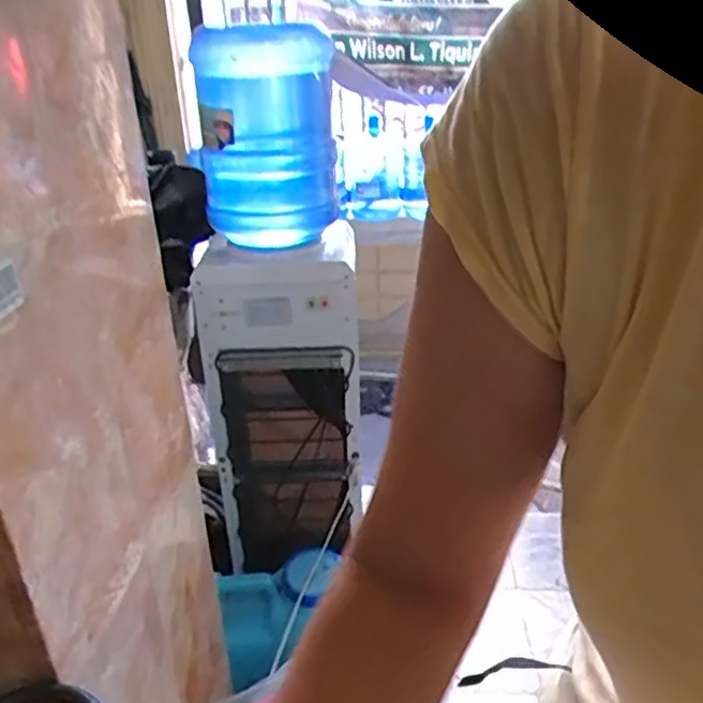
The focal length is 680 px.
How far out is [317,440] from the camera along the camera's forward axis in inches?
57.06

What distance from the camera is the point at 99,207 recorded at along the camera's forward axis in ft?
2.308

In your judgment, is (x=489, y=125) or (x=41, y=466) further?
(x=41, y=466)

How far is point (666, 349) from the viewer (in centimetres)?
22.2

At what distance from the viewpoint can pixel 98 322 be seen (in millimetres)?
669

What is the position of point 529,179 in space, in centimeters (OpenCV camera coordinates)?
(6.1, -5.9, 23.1)

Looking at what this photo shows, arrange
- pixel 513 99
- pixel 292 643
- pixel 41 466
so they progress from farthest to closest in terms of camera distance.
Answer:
pixel 292 643, pixel 41 466, pixel 513 99

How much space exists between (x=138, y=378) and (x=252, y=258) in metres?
0.615

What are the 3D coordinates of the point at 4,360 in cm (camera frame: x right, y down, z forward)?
(-26.7, 0.7, 52.2)

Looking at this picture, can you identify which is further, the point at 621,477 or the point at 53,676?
the point at 53,676

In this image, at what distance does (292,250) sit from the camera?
1.306m

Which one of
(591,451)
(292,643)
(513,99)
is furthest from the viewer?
(292,643)

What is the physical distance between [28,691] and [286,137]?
0.818 metres

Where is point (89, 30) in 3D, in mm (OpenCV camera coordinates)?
(-287, -352, 744)

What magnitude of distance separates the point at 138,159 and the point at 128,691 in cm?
61.3

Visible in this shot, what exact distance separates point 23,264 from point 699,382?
1.652ft

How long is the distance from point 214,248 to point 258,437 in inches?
15.79

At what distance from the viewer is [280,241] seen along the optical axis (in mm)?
1274

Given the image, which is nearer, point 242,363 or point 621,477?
point 621,477

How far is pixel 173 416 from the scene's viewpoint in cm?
86.8

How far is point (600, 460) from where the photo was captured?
25.6 centimetres

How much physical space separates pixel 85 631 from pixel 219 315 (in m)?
0.728

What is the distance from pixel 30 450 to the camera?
55.9cm
